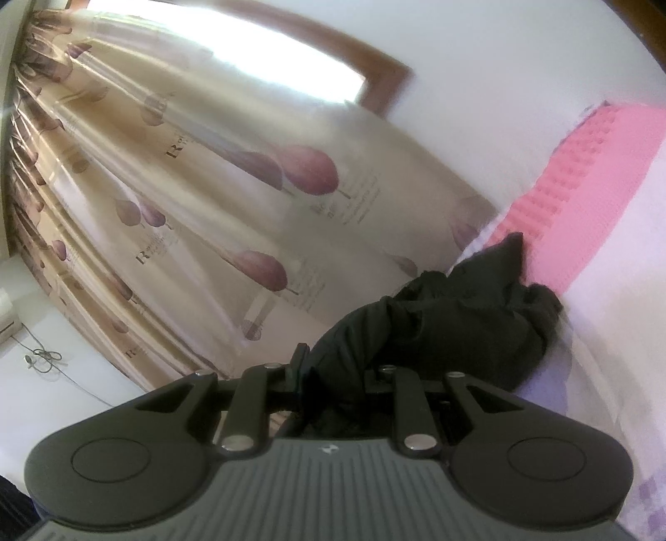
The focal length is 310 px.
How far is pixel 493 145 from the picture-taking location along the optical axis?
0.524 m

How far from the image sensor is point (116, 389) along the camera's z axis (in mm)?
1420

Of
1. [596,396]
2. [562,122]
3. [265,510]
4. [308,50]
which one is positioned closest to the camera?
[265,510]

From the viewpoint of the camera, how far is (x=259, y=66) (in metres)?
0.549

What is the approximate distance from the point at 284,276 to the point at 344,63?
500mm

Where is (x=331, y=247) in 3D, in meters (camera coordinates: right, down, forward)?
(-0.012, -0.082, 0.719)

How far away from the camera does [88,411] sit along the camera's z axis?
1283 mm

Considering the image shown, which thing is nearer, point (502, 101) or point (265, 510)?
point (265, 510)

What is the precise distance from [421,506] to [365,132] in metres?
0.629

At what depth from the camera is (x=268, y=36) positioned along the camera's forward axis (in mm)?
527

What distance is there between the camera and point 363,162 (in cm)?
59.2

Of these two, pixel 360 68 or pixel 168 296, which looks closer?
pixel 360 68

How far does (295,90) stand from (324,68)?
78 millimetres

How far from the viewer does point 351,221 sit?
0.642 meters

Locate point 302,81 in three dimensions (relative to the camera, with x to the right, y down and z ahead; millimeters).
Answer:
(-71, -419, 554)

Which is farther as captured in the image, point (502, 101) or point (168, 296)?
point (168, 296)

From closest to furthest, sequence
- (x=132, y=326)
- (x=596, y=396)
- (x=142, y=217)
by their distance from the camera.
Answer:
(x=596, y=396), (x=142, y=217), (x=132, y=326)

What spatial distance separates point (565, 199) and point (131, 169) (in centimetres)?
98.7

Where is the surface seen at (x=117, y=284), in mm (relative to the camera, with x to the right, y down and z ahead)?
(-811, 2, 960)

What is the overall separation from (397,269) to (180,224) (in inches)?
22.12

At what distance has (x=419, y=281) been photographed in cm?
63.5

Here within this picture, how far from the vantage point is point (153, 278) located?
0.913m

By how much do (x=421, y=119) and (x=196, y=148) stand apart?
1.750ft
